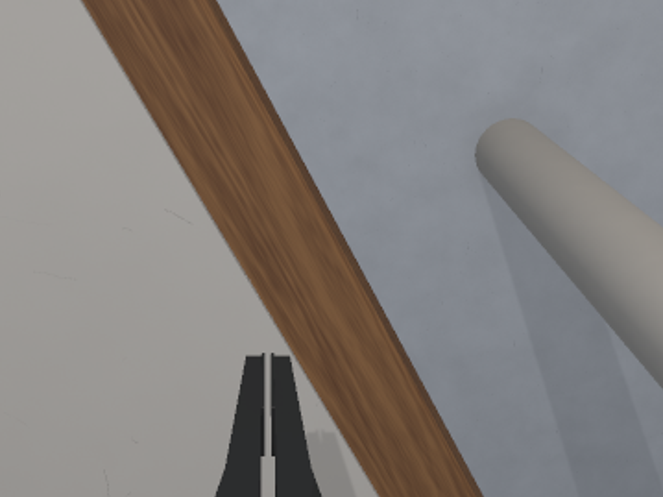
Input: Tell me which of point x=133, y=453 and point x=593, y=435 sits nearer to the lens.
Output: In the comparison between point x=133, y=453 and point x=593, y=435, the closer to the camera is point x=133, y=453.
Input: how far apart point x=10, y=252 and point x=593, y=435
Use centimetres.
Output: From point x=10, y=252 to point x=593, y=435 it is 118.3 cm.
Input: camera to point x=10, y=252 distance pls
Use centimetres.
Output: Measured from the camera, point x=10, y=252 is 22.2 cm away.
Input: For this image, is point x=172, y=6 less than 12 cm away from the camera? (Y/N)
Output: N
Input: depth from camera for point x=102, y=23
Use centimetres.
Output: Measured from the camera, point x=102, y=23 is 20.3 cm away.
Input: In the actual world, point x=172, y=6 is how far from point x=346, y=361? Use centimetres.
Output: The vector from point x=172, y=6 to point x=346, y=361 has a length of 11.5 cm.
Input: Say the depth of point x=346, y=361. Use centimetres.
Output: Point x=346, y=361 is at a depth of 24.7 cm.
Input: What's the range from the camera to point x=4, y=460? Use centimetres.
Output: Measured from the camera, point x=4, y=460 is 24.9 cm away.
